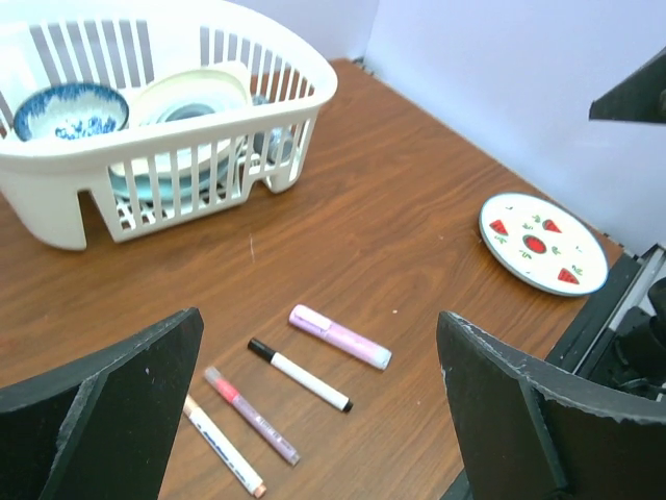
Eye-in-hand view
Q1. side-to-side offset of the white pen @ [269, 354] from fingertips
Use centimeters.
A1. Close to 6.3 cm left.

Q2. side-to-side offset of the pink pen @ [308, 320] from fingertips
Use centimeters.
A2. Close to 2.4 cm left.

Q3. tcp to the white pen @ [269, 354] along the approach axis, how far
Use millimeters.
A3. Approx. 119 mm.

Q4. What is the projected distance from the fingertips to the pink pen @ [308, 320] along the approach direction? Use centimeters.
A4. The pink pen @ [308, 320]: 16.0 cm.

